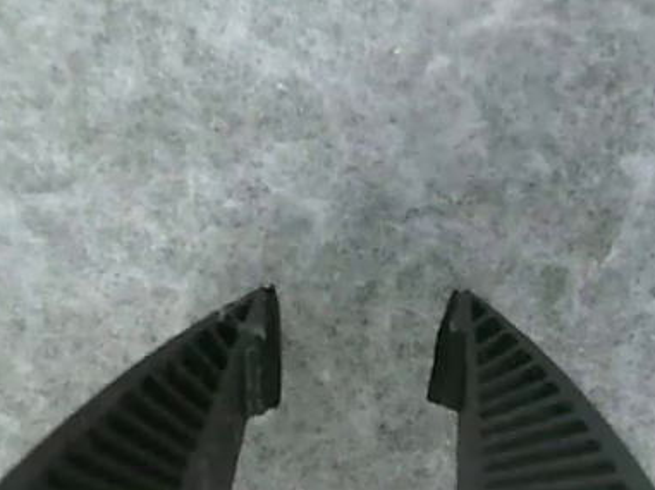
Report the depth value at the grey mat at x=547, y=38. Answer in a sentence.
The distance between the camera and the grey mat at x=547, y=38 comes out to 14 centimeters.
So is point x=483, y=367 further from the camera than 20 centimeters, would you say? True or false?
false
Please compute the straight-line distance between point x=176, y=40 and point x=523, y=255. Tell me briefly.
As the crow flies, point x=176, y=40 to point x=523, y=255 is 7 centimeters.
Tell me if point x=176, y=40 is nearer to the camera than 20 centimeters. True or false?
true
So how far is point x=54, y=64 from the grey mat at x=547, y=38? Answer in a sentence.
The real-world distance between point x=54, y=64 and the grey mat at x=547, y=38 is approximately 9 centimeters.
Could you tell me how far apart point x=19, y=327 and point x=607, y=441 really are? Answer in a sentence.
The segment joining point x=19, y=327 and point x=607, y=441 has a length of 9 centimeters.
